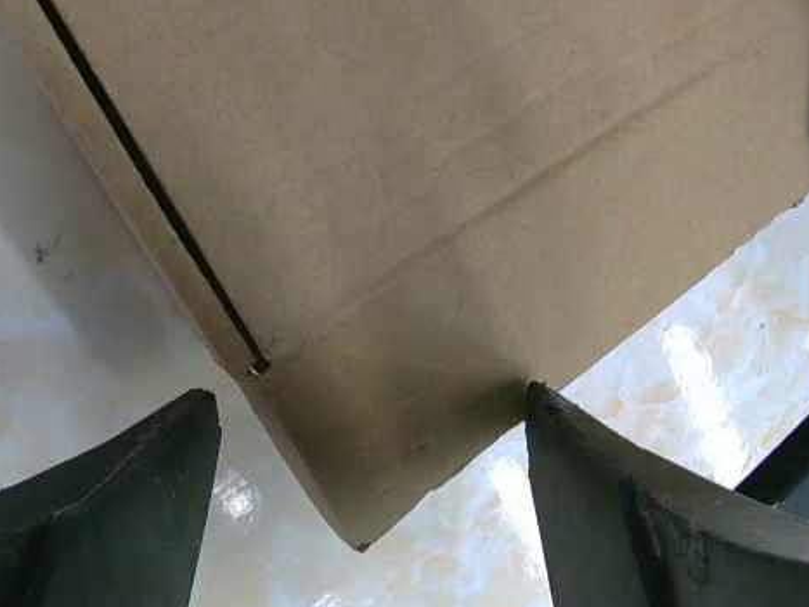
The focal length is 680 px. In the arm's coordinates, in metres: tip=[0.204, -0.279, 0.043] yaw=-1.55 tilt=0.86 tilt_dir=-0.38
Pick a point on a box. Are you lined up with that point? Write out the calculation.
Box: pixel (427, 144)
Going straight down, the gripper lands at: (368, 405)
Gap right in the picture ≈ 0.001 m
Gap up in the picture ≈ 0.053 m
Picture right, in the arm's axes = (cos(yaw), sin(yaw)) = (cos(-1.55), sin(-1.55)) = (0.021, -1.000)
Picture up, in the arm's axes = (-sin(yaw), cos(yaw)) = (1.000, 0.021)
Move = gap right * picture right + gap up * picture up = 0.001 * (0.021, -1.000) + 0.053 * (1.000, 0.021) = (0.053, 0.000) m
Target = tip + move = (0.204, -0.279) + (0.053, 0.000) = (0.257, -0.279) m
Distance to move = sqrt(0.053^2 + 0.000^2) = 0.053 m
Lined up (within 0.02 m)? 0.053 >= 0.02, so no
